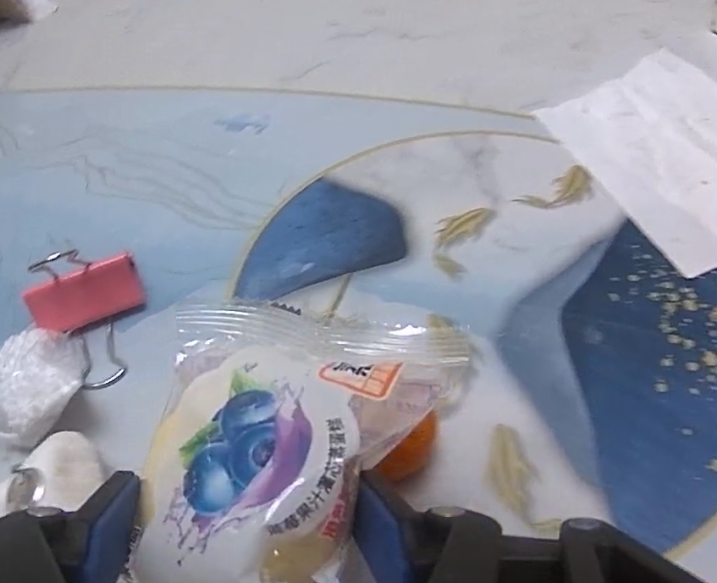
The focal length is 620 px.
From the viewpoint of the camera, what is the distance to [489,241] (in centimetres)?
29.1

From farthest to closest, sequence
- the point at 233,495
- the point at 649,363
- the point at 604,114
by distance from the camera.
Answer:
the point at 604,114 > the point at 649,363 > the point at 233,495

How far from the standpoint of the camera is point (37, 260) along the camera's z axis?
301mm

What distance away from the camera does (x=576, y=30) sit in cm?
43.8

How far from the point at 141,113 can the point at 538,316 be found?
28.3 cm

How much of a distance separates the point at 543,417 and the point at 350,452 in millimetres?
131

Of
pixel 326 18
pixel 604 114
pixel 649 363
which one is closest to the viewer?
pixel 649 363

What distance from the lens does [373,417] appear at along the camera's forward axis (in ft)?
0.43

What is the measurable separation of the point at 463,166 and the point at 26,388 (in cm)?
23.8

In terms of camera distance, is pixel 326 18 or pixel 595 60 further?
pixel 326 18

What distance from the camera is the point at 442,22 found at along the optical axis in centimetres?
44.7

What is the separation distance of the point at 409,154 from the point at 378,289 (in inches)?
3.89

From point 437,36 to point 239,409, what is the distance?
38.1 cm

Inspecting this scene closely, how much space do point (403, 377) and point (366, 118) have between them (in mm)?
255

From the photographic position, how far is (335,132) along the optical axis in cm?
35.6

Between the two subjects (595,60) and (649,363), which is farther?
(595,60)

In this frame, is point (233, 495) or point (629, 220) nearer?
point (233, 495)

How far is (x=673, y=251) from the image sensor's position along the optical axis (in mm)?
282

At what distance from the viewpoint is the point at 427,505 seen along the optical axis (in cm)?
20.8

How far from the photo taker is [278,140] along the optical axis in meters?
0.35

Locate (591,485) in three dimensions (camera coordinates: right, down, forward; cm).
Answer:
(8.6, 6.7, 21.0)

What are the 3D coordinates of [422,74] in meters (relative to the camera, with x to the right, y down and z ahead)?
(0.045, -0.140, 0.395)

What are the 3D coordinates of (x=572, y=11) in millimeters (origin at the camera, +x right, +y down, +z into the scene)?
(182, -227, 461)
